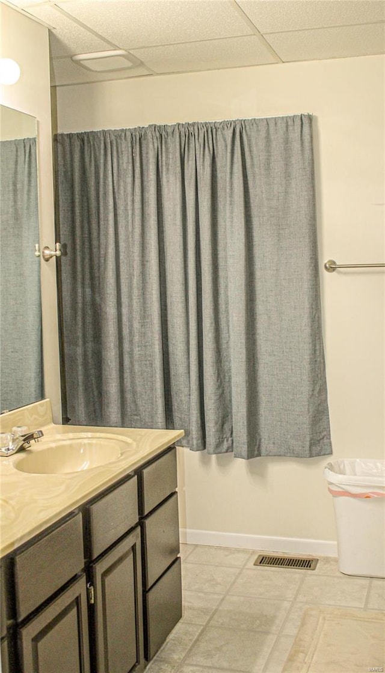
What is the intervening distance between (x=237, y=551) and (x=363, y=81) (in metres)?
2.26

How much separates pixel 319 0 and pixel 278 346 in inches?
57.5

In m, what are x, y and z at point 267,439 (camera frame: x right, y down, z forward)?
(0.35, 0.48, 3.33)

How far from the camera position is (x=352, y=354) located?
3236 mm

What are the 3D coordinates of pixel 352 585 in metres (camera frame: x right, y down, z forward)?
(0.68, 1.06, 3.00)

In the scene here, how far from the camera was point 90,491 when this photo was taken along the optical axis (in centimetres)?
187

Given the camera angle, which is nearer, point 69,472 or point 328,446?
point 69,472

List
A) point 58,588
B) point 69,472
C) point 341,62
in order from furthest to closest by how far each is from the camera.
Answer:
point 341,62
point 69,472
point 58,588

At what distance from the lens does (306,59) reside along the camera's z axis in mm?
3156

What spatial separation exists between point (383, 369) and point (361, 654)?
48.8 inches

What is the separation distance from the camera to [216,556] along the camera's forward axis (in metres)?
3.37

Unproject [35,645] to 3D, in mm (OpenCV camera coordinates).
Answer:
(-365, 718, 1642)

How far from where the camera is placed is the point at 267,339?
10.8ft

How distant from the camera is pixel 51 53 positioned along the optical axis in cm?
294

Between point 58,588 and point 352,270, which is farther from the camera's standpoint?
point 352,270

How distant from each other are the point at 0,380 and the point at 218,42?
1626 millimetres

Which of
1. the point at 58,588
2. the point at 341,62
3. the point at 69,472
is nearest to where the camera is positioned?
the point at 58,588

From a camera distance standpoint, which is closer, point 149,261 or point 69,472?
point 69,472

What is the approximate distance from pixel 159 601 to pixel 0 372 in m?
0.94

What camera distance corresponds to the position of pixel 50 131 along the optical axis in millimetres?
2721

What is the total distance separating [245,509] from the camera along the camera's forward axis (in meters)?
3.46

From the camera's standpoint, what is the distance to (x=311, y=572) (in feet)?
10.3

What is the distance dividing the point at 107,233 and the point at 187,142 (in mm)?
572
